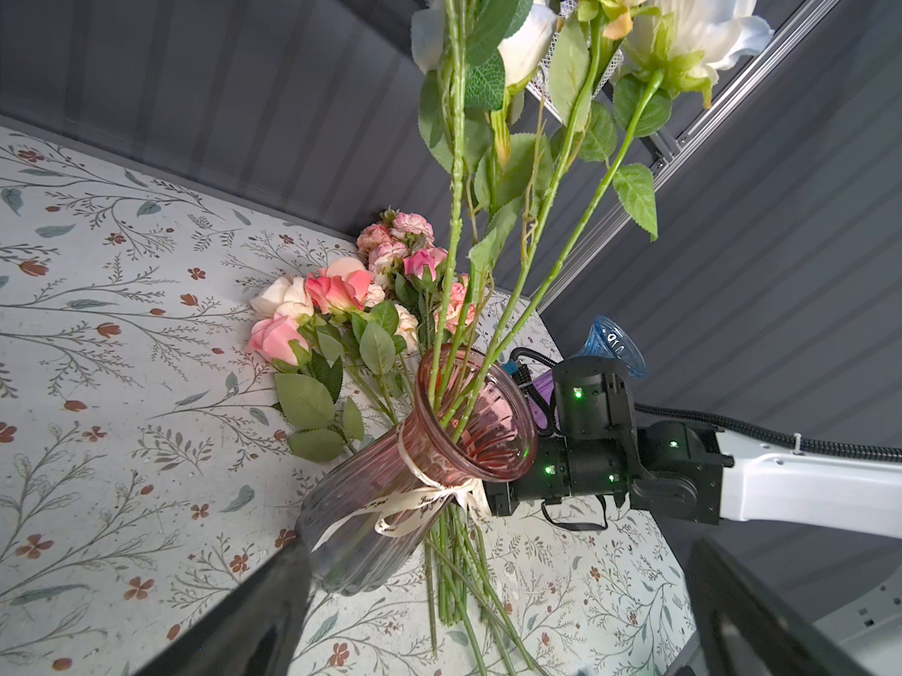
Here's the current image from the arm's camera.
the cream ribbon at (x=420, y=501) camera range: 26 cm
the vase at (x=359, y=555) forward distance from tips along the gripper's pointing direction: 13 cm
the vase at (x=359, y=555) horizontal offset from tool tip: 10 cm left
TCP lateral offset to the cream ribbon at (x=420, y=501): 5 cm left
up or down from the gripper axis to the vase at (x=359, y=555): down
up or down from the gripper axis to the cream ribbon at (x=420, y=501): down
